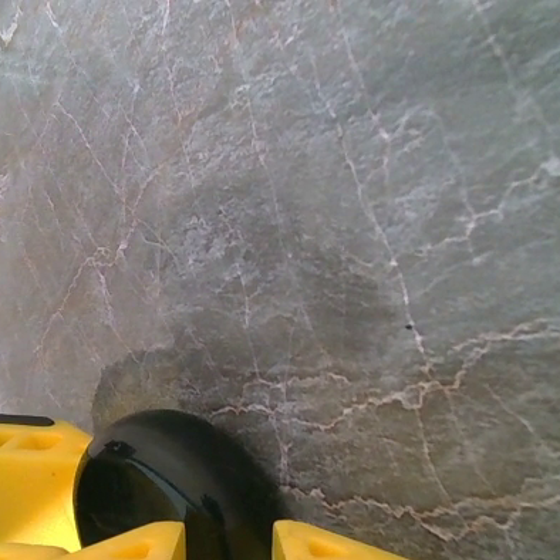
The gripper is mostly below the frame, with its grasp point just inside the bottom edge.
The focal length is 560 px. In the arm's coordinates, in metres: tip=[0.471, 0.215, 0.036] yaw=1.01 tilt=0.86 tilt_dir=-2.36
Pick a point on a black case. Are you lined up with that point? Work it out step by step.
Black case: pixel (159, 471)
Where the gripper would land, going straight down: (231, 545)
Error right in the image: about -0.014 m
Error up in the image: about 0.010 m
Image right, in the arm's axes = (cos(yaw), sin(yaw)) = (cos(1.01), sin(1.01)) = (0.532, 0.847)
Image up, in the arm's axes = (-sin(yaw), cos(yaw)) = (-0.847, 0.532)
Move = error right * image right + error up * image up = -0.014 * (0.532, 0.847) + 0.010 * (-0.847, 0.532) = (-0.016, -0.007) m
New position = tip + move = (0.471, 0.215) + (-0.016, -0.007) = (0.455, 0.208) m
Distance to move = sqrt((-0.016)^2 + (-0.007)^2) = 0.017 m
Lined up (within 0.02 m)? 0.017 < 0.02, so yes
